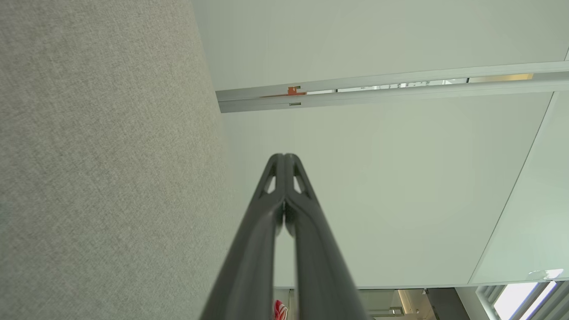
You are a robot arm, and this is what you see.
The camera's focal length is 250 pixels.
I need the actual distance from the point at (500, 104) to the point at (208, 104), not the on-screen one. Use millimetres. Answer in JSON.
Answer: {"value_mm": 850}
Can you tell how far the point at (468, 163) is from the camera, in millimetres? Answer in JSON.
Answer: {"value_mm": 845}
Tell me the distance from the camera to the point at (208, 104). Use millimetres. Answer in JSON.
Answer: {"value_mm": 368}
Which one is closer up, the point at (140, 286) or the point at (425, 94)? Answer in JSON.
Answer: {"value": "point at (140, 286)"}
Please report the distance between the lens and the point at (500, 104). Use millimetres. Answer in JSON.
Answer: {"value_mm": 733}
In this photo, does the point at (168, 243) lie less than 400 millimetres from the point the shot was taken from? Answer in JSON.
Answer: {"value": true}
Are the camera and the point at (54, 183) more than 80 millimetres apart? Answer in JSON.
Answer: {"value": true}
What's the length of the vector from the point at (54, 183) to the point at (425, 94), in millimetres? Answer in JSON.
Answer: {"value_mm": 835}
